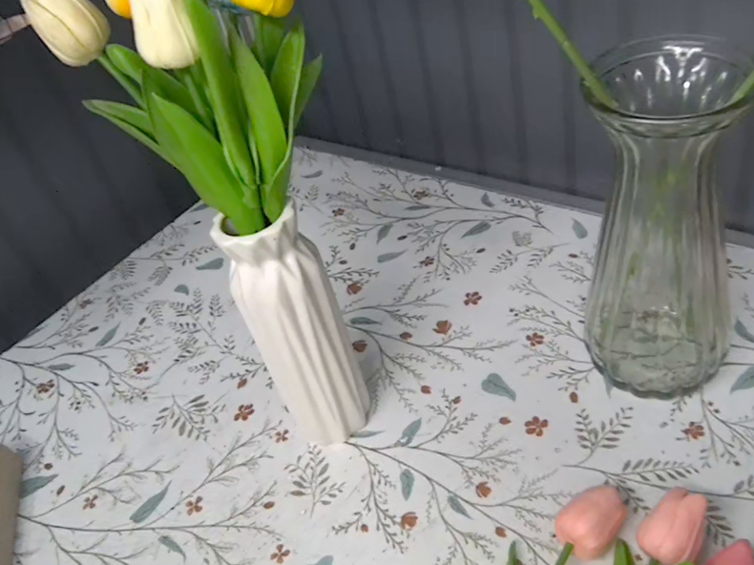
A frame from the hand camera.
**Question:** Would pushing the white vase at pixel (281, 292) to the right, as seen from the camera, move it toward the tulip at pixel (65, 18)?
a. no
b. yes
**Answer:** a.

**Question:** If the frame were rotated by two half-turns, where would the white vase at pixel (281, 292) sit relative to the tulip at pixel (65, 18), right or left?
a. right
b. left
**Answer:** a.

